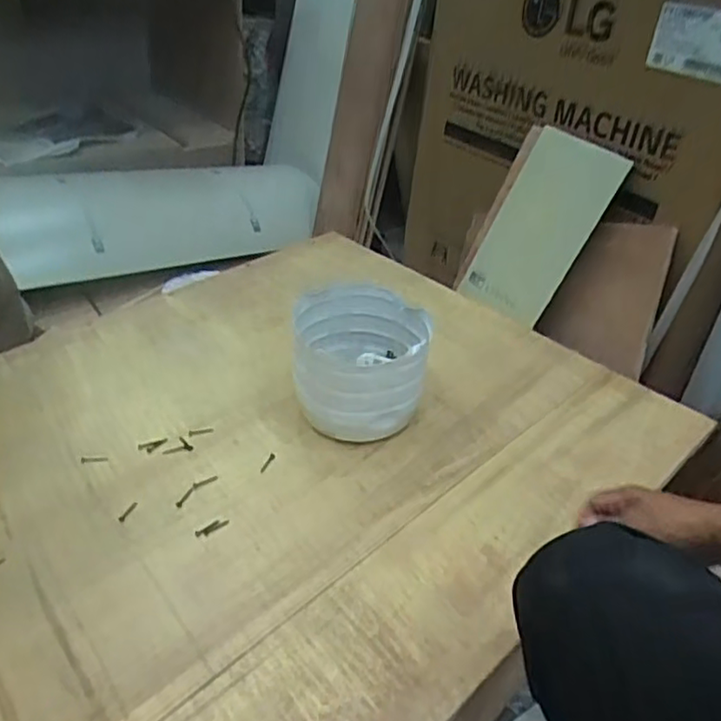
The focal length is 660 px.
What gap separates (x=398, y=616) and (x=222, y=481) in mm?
264

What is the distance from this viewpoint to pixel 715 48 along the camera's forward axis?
808 millimetres

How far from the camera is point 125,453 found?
0.81m

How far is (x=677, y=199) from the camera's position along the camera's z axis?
93.0 centimetres

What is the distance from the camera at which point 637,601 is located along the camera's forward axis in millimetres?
466

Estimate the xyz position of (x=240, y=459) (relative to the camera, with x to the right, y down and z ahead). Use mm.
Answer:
(-148, 121, 816)

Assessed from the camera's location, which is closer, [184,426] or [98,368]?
[184,426]

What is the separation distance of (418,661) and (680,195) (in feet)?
2.35

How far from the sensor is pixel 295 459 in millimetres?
820

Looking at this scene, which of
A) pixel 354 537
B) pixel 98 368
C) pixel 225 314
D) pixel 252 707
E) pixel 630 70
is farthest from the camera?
pixel 225 314

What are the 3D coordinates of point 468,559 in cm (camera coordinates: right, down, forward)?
(11.5, 21.3, 70.8)

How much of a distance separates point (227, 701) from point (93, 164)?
147.2 centimetres

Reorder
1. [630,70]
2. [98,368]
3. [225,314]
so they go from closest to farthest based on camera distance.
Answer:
[630,70] → [98,368] → [225,314]

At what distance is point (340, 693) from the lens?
589mm

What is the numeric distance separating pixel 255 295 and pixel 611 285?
564 mm

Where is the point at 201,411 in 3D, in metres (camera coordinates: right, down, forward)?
(-0.212, 0.068, 0.887)

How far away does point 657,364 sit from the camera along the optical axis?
3.195 ft

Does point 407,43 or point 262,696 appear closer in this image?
point 262,696

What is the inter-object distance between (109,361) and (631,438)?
2.420 feet

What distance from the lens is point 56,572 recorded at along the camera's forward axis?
0.68 meters

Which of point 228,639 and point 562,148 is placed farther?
point 562,148

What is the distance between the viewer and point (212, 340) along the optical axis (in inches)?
39.92

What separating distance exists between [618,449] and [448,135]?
0.64 metres
